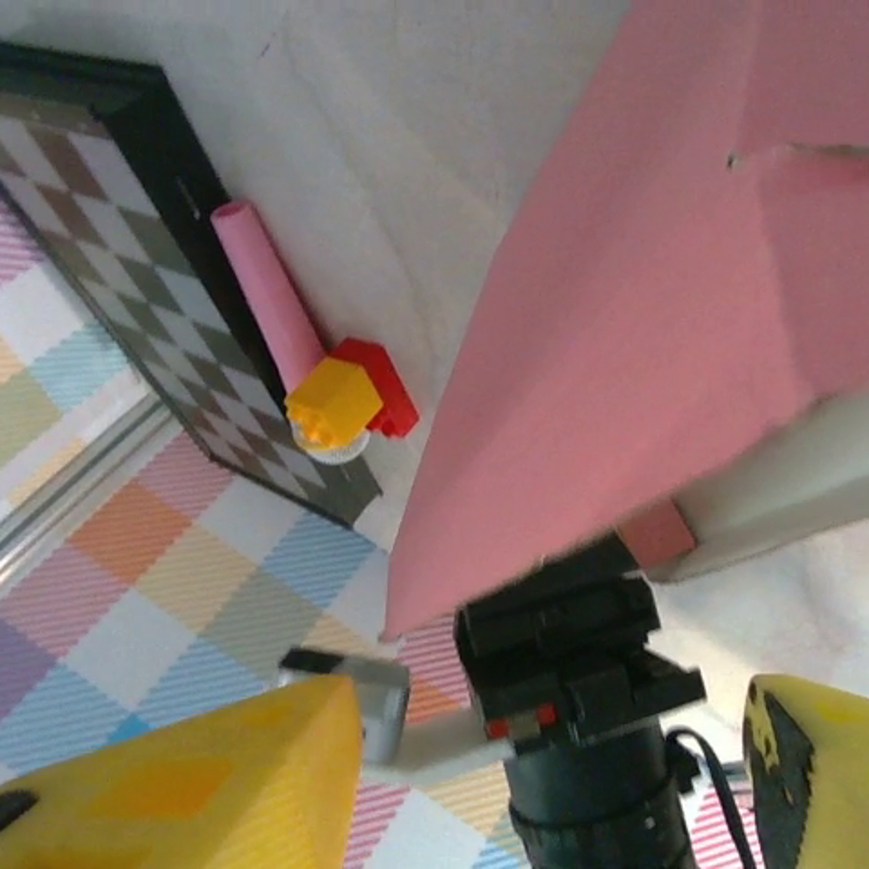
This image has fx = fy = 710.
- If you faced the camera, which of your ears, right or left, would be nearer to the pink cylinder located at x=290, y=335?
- right
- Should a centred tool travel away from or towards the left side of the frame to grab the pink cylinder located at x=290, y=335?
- towards
